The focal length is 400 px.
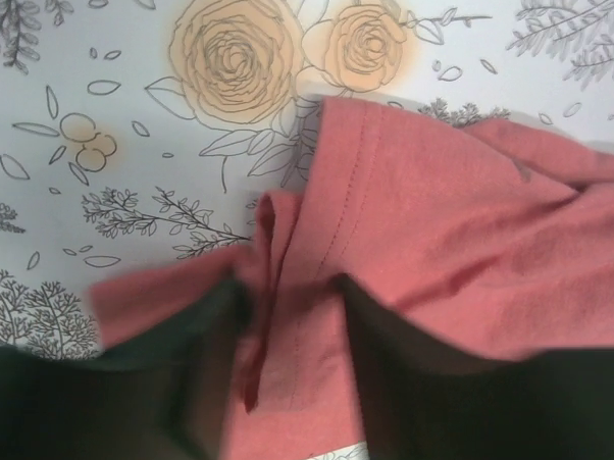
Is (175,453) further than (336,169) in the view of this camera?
No

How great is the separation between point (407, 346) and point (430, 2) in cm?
10.8

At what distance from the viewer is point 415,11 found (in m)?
0.127

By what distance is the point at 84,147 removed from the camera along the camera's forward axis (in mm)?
117

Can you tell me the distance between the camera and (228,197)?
0.137 metres

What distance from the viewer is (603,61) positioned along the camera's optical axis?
0.155 meters

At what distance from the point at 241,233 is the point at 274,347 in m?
0.045

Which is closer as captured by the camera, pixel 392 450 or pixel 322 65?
pixel 392 450

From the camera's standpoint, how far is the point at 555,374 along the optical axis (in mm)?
33

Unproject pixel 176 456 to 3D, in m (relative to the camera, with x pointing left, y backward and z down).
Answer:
(0.023, -0.070, 0.040)

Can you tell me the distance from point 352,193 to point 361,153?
13 mm

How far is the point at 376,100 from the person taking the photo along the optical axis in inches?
5.38

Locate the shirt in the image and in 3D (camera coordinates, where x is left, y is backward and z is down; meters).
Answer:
(454,228), at (-0.056, -0.155, 0.000)

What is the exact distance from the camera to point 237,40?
11.7 cm

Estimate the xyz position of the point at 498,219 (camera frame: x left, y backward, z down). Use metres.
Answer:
(-0.074, -0.158, -0.004)

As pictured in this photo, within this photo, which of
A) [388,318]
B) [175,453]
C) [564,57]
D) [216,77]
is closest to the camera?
[175,453]

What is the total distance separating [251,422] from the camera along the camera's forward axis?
18.2cm
